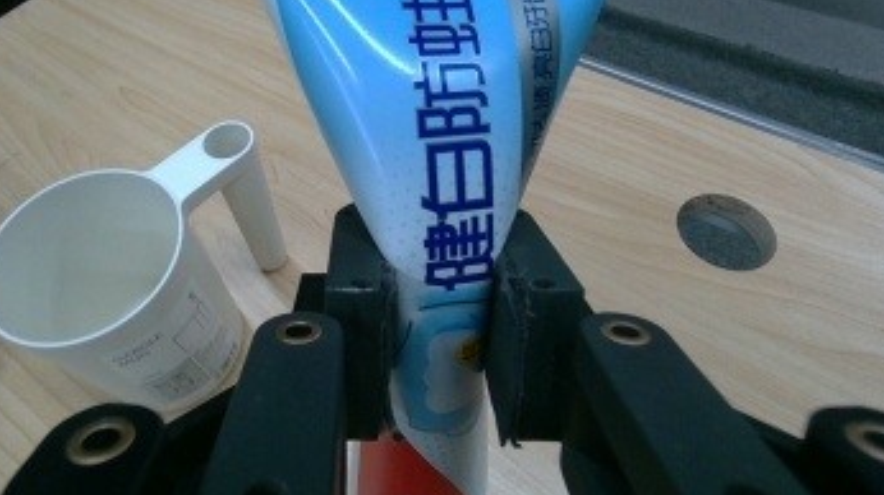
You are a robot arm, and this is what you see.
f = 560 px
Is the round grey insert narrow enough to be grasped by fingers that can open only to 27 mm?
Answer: Nope.
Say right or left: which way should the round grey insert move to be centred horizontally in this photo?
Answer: Left.
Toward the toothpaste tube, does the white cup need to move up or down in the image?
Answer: Up.
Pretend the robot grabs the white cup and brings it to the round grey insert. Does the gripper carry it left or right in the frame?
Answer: Right.
